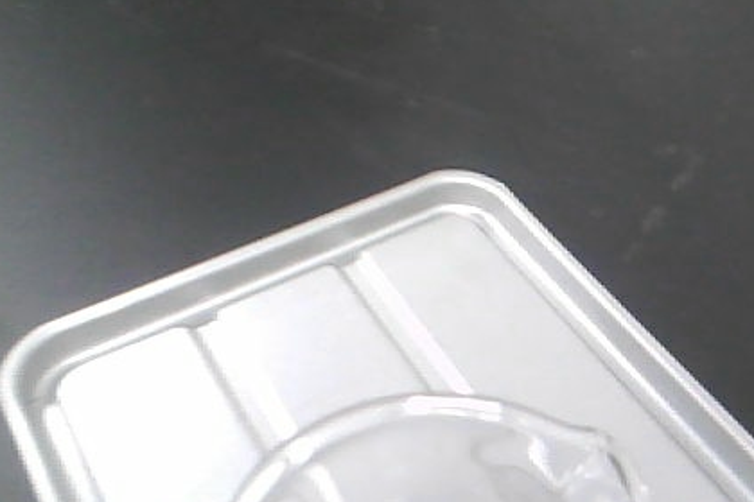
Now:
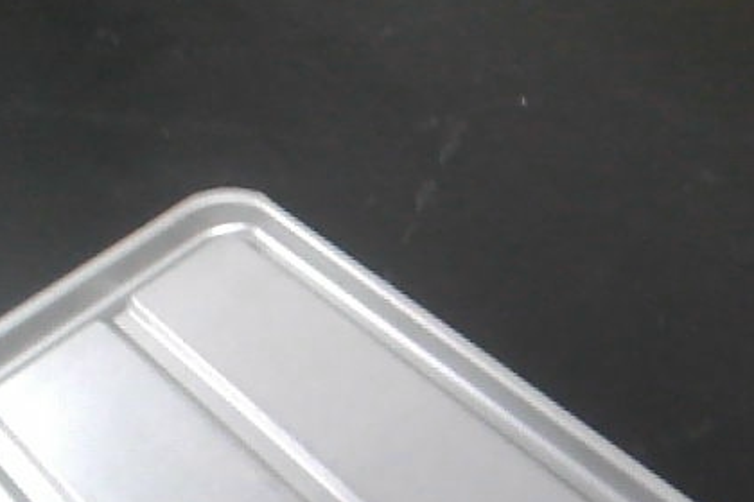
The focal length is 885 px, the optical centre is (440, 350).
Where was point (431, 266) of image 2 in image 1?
[649, 288]
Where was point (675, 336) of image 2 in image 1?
out of view
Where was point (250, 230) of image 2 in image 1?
[481, 214]
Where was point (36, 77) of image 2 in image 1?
[301, 27]
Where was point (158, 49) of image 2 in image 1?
[417, 24]
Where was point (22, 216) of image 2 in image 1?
[272, 152]
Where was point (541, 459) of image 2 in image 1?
out of view
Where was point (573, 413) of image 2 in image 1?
out of view
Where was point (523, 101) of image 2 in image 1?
out of view
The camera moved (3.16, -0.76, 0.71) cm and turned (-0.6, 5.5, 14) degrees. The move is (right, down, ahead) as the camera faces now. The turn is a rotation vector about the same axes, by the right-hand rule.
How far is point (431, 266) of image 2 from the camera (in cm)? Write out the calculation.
Match in image 1: (649, 288)
Lens distortion: small
Corrected for the turn = (649, 288) rotated by (0.6, -5.5, -14) degrees = (540, 242)
Disparity in x = 540 - 431 = 109 px
Pixels from centre = 540 - 440 = 100 px
Depth = (focal length * move right - pixels from centre * move ahead) / disparity = (885 * 3.16 - 100 * 0.71) / 109 = (2796.6 - 71) / 109 = 2725.6 / 109 = 25.0 cm
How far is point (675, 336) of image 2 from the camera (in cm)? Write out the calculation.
Match in image 1: out of view, so can't triangulate
Estimated depth: about 23.4 cm
